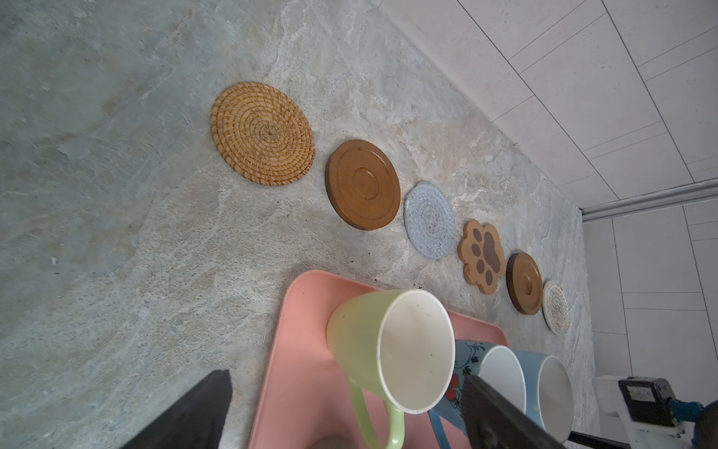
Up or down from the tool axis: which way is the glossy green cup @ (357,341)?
down
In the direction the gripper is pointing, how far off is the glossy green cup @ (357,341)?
about 3 in
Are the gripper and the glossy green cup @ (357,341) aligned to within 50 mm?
no
